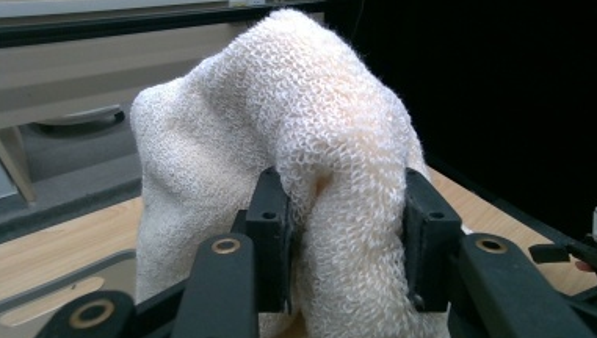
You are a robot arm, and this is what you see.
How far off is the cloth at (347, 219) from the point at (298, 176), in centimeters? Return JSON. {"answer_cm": 1.7}
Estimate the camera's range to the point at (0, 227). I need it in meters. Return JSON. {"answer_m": 1.230}
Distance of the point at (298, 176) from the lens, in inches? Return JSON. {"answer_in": 3.5}
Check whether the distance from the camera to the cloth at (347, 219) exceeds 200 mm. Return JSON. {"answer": false}
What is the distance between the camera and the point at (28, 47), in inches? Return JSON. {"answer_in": 44.0}
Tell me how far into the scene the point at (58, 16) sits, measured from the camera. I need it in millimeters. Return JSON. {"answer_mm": 1067}
